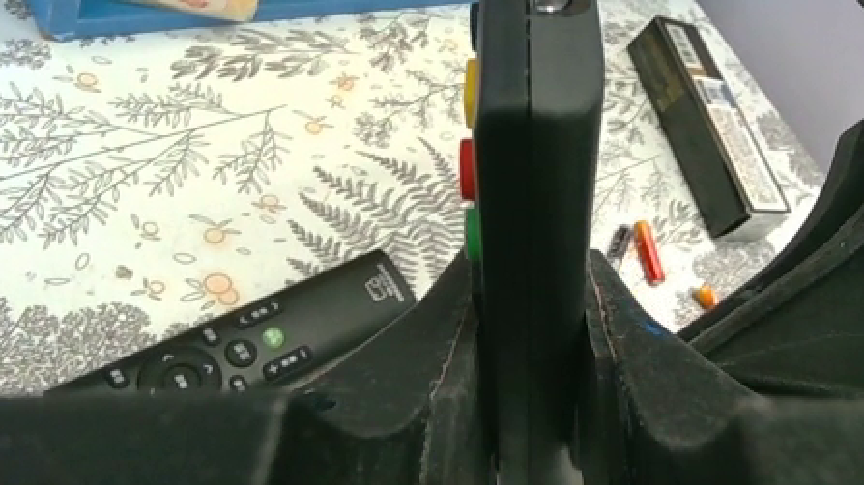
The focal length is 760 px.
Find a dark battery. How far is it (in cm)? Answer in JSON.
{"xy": [729, 176], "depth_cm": 53.8}
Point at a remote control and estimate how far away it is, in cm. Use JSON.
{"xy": [279, 339], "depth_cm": 31.4}
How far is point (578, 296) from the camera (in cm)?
9.2
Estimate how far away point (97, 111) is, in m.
0.34
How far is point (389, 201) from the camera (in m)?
0.41
